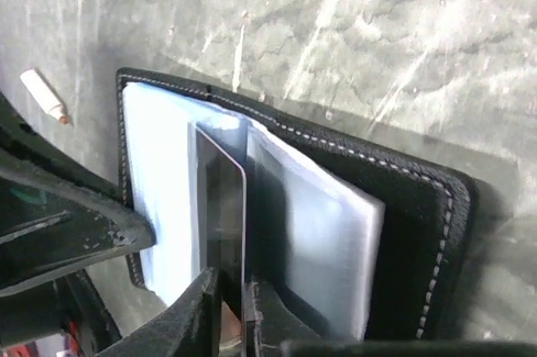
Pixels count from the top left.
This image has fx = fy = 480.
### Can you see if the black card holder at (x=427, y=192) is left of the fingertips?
no

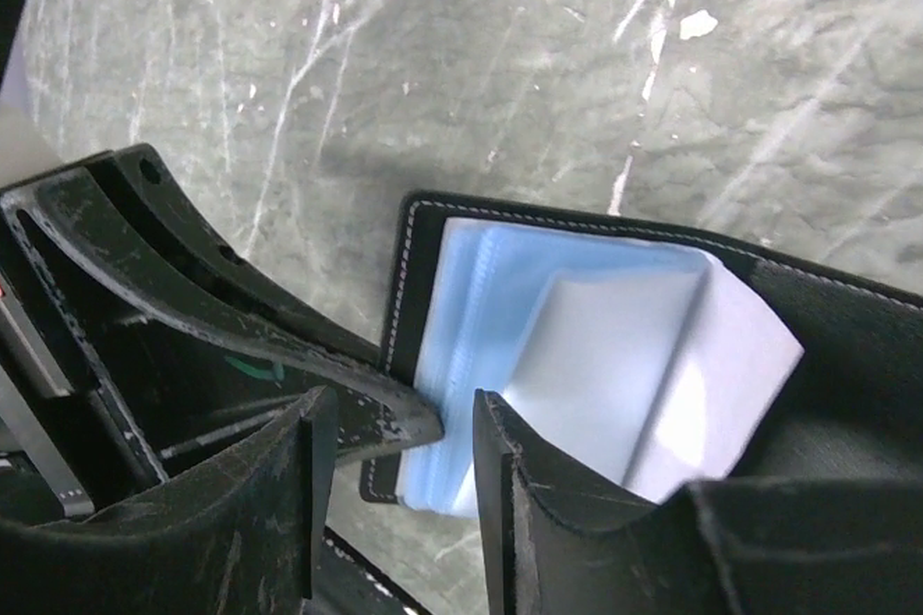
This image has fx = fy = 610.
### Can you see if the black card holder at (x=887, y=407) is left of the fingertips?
no

